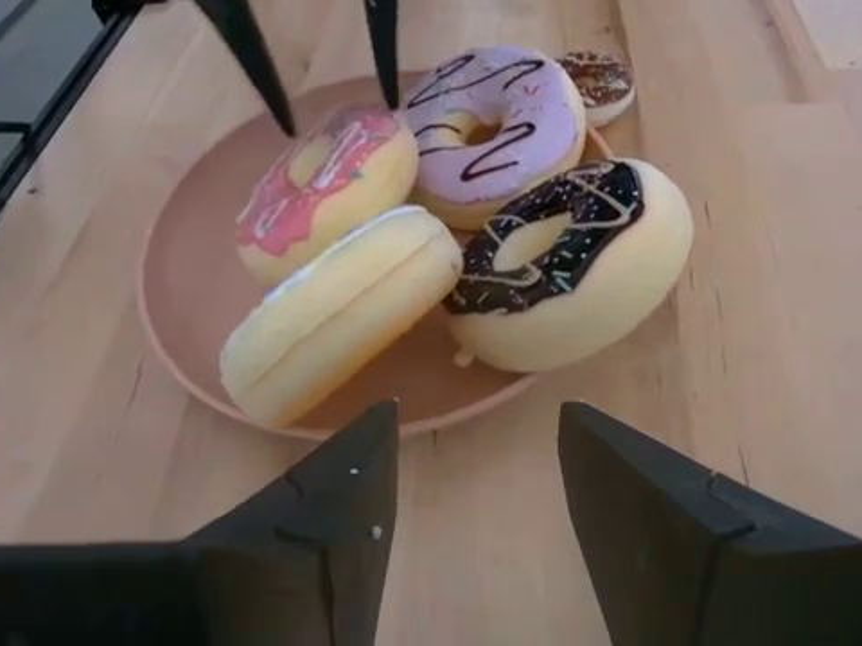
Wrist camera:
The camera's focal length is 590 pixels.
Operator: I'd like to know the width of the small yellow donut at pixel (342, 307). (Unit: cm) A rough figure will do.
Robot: 3 centimetres
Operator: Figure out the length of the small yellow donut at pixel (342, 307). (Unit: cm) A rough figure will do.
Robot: 8 centimetres
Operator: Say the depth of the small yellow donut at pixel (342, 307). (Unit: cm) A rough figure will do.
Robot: 14 centimetres
